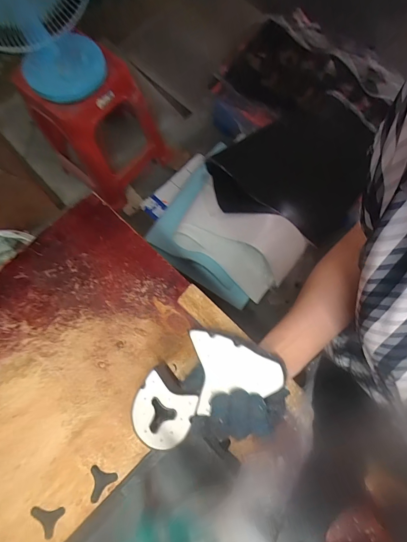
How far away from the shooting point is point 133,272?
0.472m

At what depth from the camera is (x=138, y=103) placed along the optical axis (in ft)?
3.854

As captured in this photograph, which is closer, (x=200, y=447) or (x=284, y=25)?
(x=200, y=447)

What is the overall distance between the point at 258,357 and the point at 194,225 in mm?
782

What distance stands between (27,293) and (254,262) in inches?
32.13

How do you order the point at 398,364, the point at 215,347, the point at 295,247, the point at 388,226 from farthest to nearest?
the point at 295,247 > the point at 215,347 > the point at 398,364 > the point at 388,226

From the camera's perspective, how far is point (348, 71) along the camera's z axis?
1348mm

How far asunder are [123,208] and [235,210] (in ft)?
1.824

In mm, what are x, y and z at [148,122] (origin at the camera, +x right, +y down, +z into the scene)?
(-224, -601, 1317)

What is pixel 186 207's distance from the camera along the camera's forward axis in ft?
4.340

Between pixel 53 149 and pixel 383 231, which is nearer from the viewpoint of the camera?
pixel 383 231

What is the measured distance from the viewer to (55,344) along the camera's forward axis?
1.462 ft

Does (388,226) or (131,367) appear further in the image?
(131,367)

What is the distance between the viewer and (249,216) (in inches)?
45.51

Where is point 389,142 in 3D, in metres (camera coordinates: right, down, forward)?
(0.141, -0.097, 0.244)

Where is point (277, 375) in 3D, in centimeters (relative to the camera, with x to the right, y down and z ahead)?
(8.1, 11.4, 34.6)

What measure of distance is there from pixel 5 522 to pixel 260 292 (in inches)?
37.68

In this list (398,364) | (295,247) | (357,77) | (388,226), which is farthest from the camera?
(357,77)

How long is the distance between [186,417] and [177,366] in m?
0.075

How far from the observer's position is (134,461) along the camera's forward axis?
39.8 centimetres

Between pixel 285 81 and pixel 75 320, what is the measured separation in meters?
1.336

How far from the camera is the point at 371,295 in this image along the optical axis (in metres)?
0.268

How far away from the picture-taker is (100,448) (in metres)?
0.406
